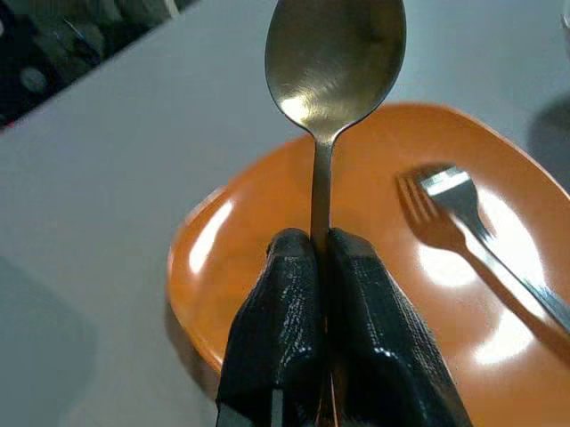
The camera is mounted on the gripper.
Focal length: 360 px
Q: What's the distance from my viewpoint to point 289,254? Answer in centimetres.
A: 8.0 centimetres.
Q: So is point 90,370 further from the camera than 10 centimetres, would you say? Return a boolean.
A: True
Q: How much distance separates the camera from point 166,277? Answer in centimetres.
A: 22.3 centimetres.
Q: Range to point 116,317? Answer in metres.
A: 0.215 metres.
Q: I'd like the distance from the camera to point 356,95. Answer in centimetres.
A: 11.3 centimetres.
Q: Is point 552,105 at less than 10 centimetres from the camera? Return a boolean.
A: False
